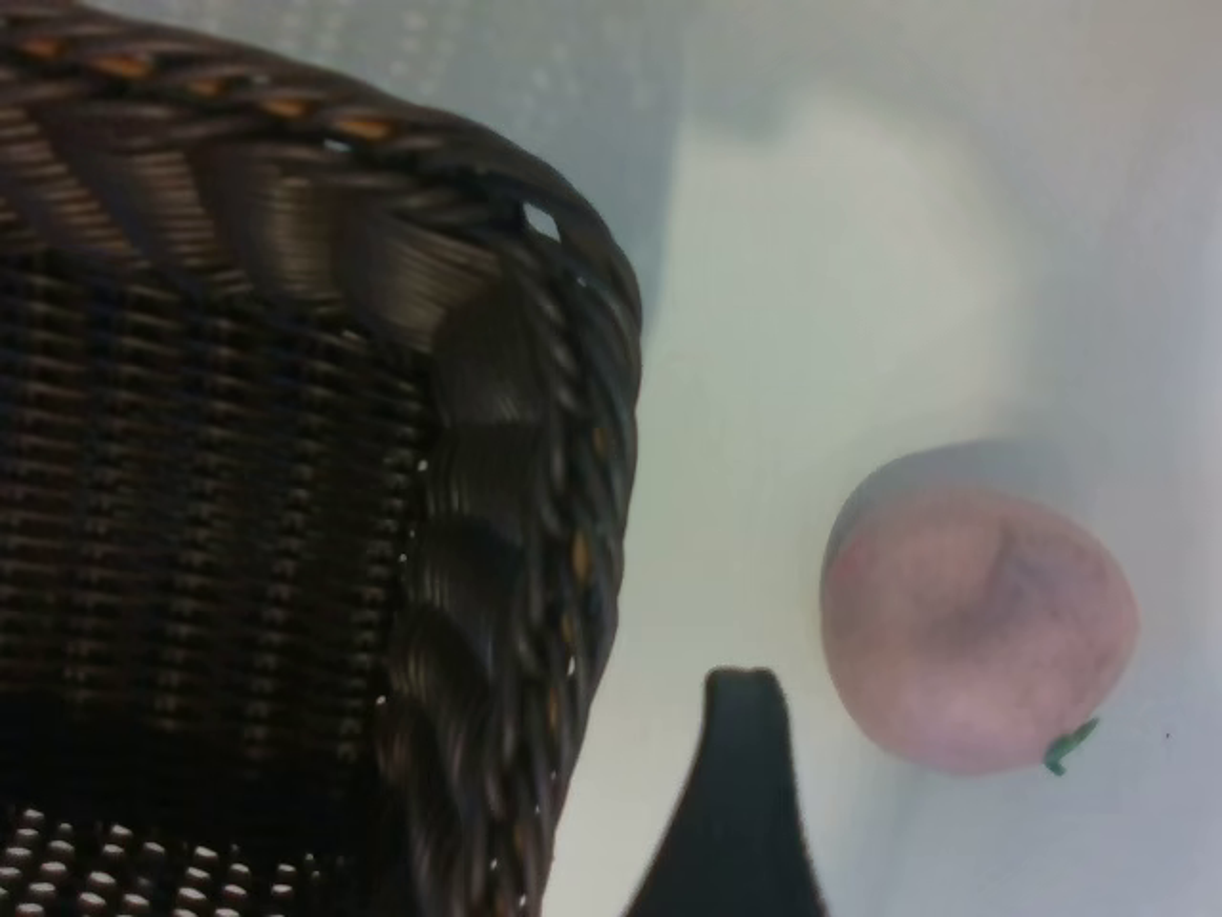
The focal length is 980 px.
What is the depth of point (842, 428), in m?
0.249
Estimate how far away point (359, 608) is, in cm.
24.3
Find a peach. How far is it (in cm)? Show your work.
Location: (978, 608)
Opposite edges: (897, 753), (1040, 507)
Size in pixels = √((1040 − 897)² + (753 − 507)²) = 285 px
True size ≈ 6.8 cm
Distance = focal length × true size / size in pixels = 980 × 6.8 / 285 = 23.4 cm
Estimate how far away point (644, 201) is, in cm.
24.6
